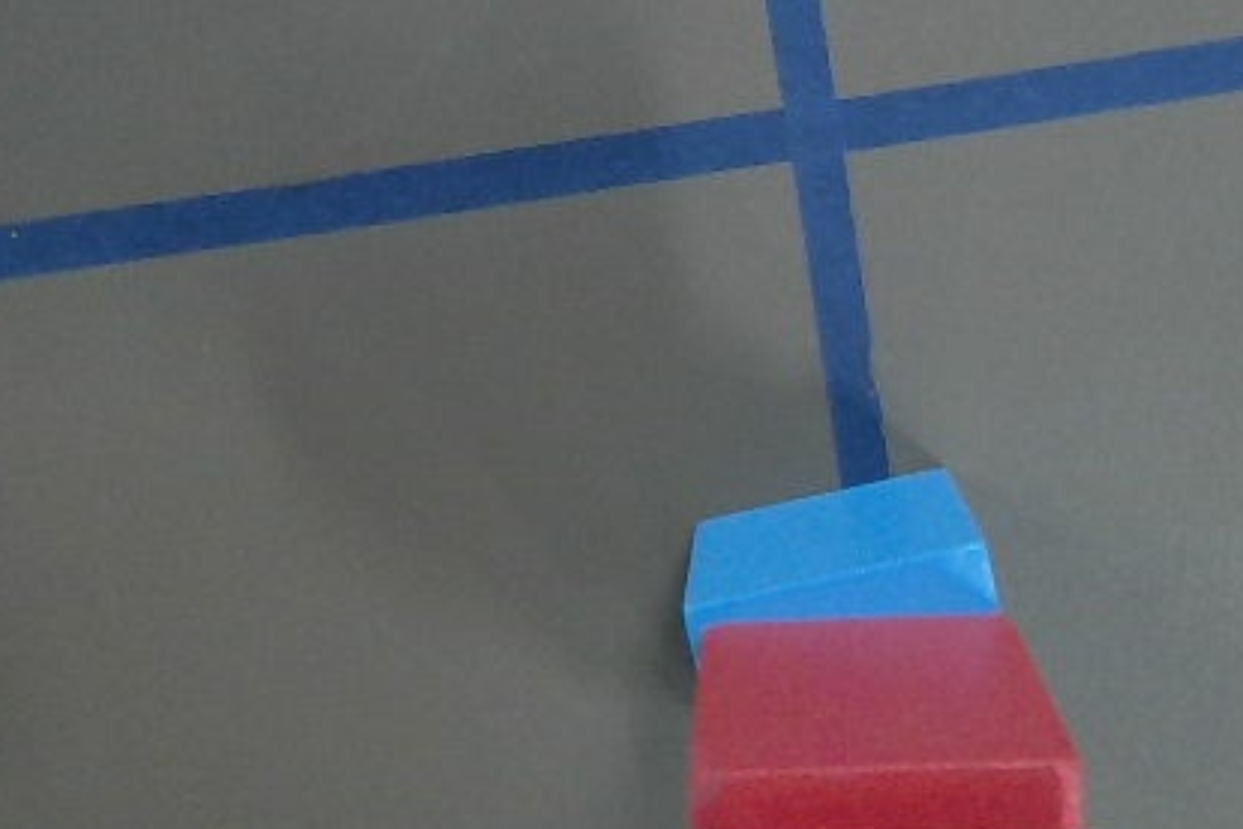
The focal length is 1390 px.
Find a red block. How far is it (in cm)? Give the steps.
Pixel: (908, 722)
Opposite edges: (694, 742), (1060, 718)
Size in the image = √((1060 - 694)² + (742 - 718)²) = 367 px
Actual size ≈ 4.8 cm
Depth = focal length · actual size / size in the image = 1390 · 4.8 / 367 = 18.2 cm
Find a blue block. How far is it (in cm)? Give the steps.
Pixel: (890, 548)
Opposite edges: (688, 583), (982, 538)
Size in the image = √((982 - 688)² + (583 - 538)²) = 297 px
Actual size ≈ 5.0 cm
Depth = focal length · actual size / size in the image = 1390 · 5.0 / 297 = 23.4 cm
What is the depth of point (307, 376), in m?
0.26
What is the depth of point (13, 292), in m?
0.26
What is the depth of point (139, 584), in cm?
26.4
